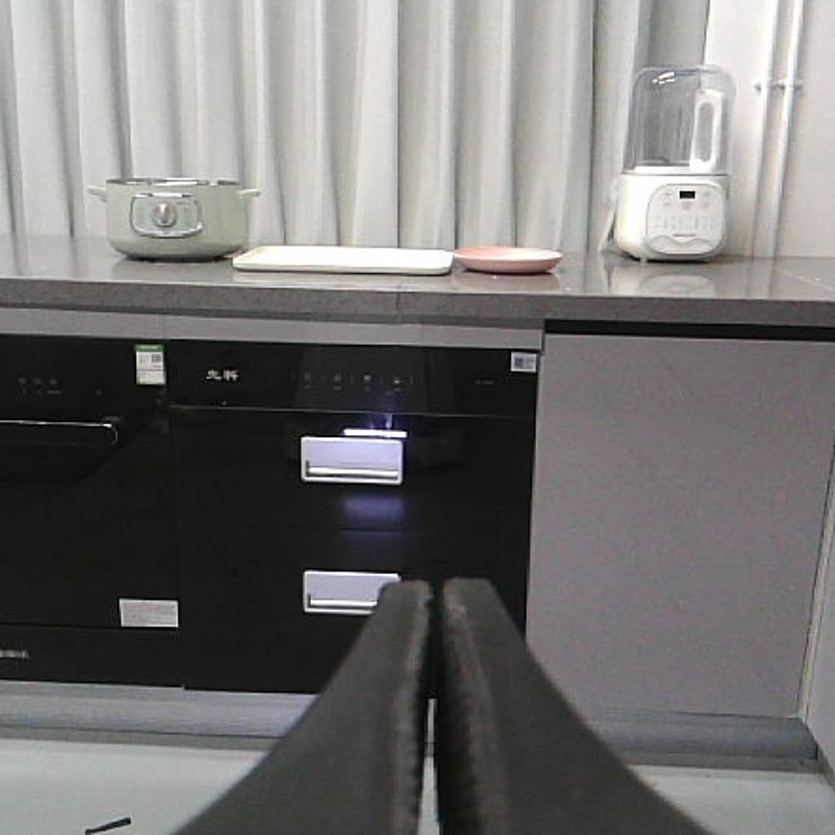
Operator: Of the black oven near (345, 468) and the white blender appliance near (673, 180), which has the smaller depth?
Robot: black oven
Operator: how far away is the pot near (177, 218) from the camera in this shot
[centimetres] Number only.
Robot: 163.8
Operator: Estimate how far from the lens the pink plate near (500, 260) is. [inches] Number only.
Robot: 63.5
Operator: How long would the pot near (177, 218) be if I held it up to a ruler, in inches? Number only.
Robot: 9.4
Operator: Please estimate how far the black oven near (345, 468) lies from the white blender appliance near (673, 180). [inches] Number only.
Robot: 33.1
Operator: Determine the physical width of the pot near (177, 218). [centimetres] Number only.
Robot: 13.6
